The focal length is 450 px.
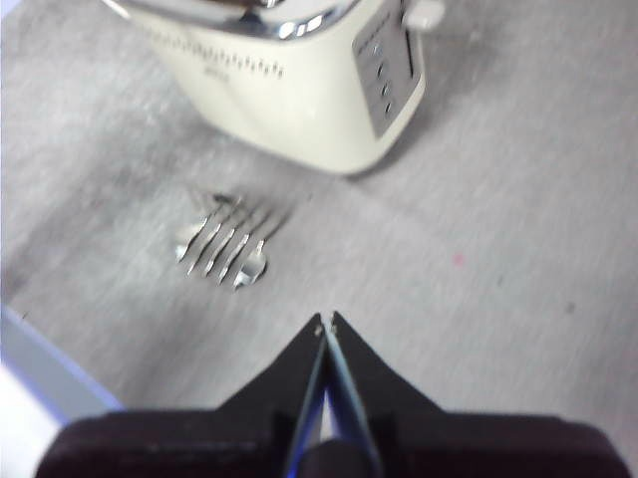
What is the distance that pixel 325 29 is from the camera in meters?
0.297

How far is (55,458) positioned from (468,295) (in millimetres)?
345

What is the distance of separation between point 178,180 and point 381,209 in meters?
0.239

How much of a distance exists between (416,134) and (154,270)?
0.300 metres

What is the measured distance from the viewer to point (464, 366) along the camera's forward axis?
34.1cm

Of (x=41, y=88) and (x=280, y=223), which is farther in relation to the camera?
(x=41, y=88)

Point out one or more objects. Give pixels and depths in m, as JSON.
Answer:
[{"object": "toaster", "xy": [300, 90], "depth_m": 0.338}]

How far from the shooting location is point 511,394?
1.061 ft

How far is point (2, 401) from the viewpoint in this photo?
0.441 m

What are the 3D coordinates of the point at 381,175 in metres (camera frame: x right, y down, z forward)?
(0.053, -0.061, 0.441)

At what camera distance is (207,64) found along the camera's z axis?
0.377 m

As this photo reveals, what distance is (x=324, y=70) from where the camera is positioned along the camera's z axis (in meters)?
0.320

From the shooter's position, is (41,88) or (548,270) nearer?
(548,270)

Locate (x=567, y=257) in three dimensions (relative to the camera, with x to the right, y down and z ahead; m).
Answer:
(0.191, 0.016, 0.358)

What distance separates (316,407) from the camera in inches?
4.00

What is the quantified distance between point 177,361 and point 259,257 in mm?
119

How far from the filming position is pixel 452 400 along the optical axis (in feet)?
1.089

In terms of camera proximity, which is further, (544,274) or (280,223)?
(280,223)
